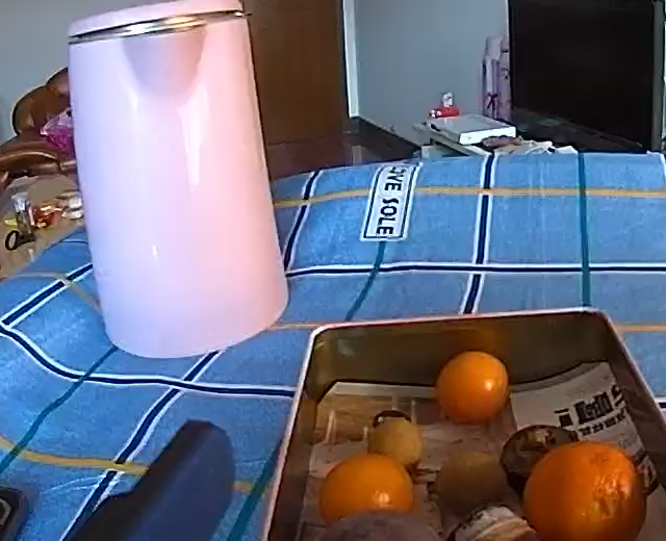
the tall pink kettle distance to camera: 370 mm
